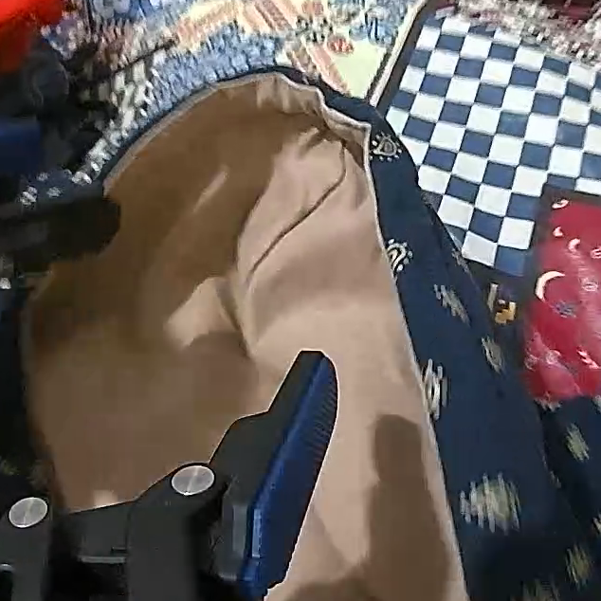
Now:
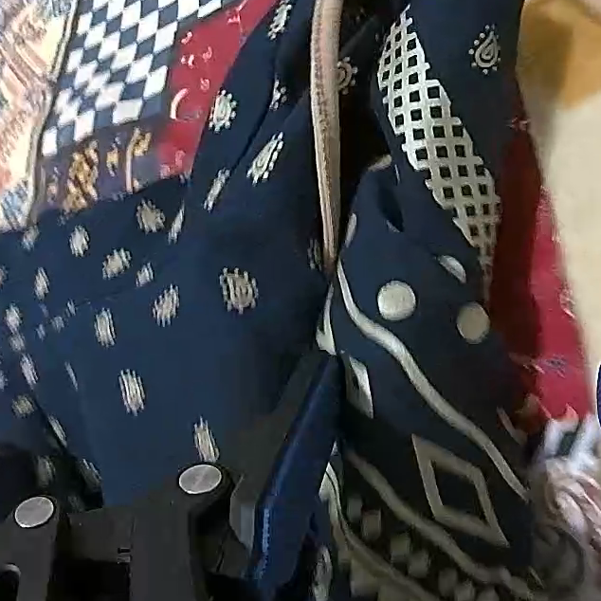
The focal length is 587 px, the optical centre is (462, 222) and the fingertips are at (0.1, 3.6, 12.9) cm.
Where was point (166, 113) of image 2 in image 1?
[530, 285]
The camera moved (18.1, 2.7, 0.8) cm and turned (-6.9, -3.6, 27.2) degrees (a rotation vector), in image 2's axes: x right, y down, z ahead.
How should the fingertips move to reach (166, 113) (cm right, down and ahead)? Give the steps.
Match in image 1: (530, 285)
Lens distortion: too large to triangulate
Depth by eye ≈ 23.9 cm
Right of the camera ≈ -13.5 cm
Down from the camera ≈ -5.0 cm
Offset = (right, down, depth) − fingertips = (-13.5, -5.0, 23.9) − (0.1, 3.6, 12.9) = (-13.6, -8.6, 11.0) cm
Between the fingers? no
